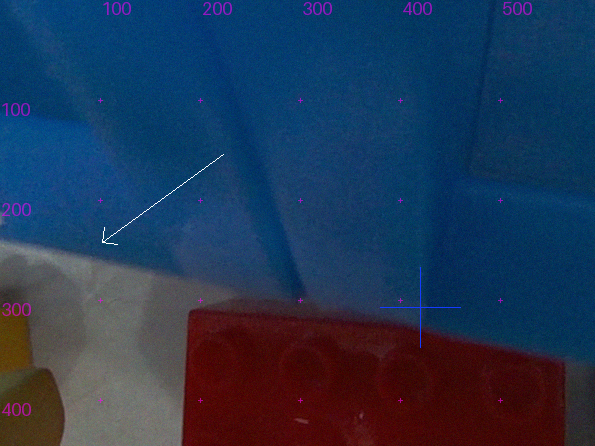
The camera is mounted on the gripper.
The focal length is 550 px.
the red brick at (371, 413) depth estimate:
4 inches.
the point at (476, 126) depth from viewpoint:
4 inches.
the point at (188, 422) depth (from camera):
4 inches.
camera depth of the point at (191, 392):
4 inches.
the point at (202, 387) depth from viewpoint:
4 inches.
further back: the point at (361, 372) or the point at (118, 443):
The point at (118, 443).
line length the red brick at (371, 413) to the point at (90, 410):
3 inches.
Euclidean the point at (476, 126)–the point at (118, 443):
4 inches.
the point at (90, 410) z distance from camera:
5 inches.
